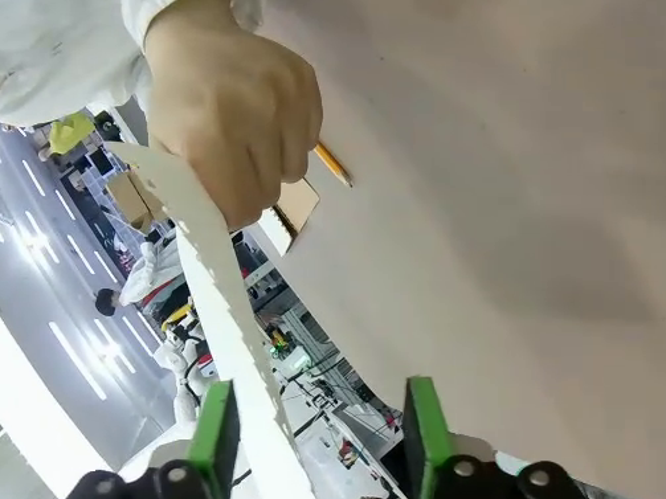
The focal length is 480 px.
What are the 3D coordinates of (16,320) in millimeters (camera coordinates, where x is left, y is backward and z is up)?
(2672, -3422, -572)

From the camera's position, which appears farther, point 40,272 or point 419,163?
point 40,272

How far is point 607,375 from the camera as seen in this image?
25.5cm

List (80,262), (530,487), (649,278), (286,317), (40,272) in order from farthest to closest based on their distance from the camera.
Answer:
(80,262)
(40,272)
(286,317)
(649,278)
(530,487)

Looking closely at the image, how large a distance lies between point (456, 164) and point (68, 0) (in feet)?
1.368

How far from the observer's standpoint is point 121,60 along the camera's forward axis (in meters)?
0.531

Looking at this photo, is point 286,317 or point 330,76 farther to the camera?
point 286,317

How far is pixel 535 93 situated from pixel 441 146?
0.082 meters

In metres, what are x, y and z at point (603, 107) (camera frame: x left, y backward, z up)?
(-0.104, -0.160, 0.056)

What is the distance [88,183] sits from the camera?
5300 millimetres

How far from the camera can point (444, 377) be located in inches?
19.78

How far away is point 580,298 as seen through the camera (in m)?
0.240

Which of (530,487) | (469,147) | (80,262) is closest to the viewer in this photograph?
(530,487)

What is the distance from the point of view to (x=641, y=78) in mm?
138

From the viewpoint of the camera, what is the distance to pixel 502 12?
6.69 inches

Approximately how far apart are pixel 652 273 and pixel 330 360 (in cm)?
228.0

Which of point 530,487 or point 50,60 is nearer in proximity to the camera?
point 530,487

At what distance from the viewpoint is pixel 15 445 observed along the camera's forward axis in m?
3.076

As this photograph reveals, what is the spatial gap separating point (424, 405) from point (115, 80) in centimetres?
61.3

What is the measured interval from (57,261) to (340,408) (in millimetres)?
3773

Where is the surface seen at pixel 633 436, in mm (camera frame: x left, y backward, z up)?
(-204, -263, -123)

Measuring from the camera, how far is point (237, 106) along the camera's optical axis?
0.199m

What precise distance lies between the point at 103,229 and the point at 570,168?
19.414 feet
